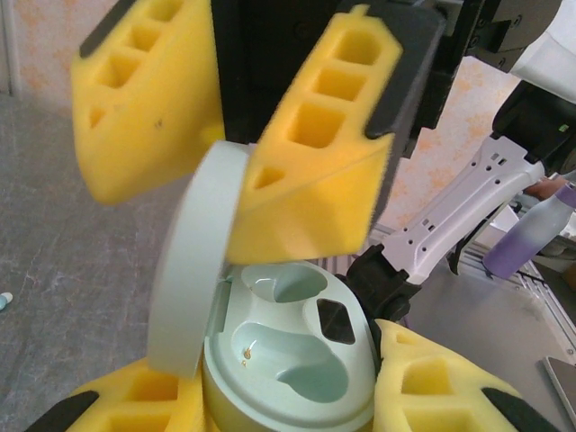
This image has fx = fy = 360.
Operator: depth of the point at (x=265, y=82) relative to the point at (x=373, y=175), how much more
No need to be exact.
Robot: 6 centimetres.
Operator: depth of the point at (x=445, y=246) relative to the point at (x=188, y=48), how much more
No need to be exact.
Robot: 32 centimetres.
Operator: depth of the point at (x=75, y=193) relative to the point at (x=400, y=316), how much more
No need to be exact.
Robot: 10 centimetres.
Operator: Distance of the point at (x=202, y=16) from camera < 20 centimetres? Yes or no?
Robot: Yes.
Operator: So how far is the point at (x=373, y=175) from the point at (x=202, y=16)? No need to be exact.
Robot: 7 centimetres.
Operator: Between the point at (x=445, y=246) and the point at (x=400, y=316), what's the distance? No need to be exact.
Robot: 11 centimetres.
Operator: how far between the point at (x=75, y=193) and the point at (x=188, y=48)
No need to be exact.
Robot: 55 centimetres.
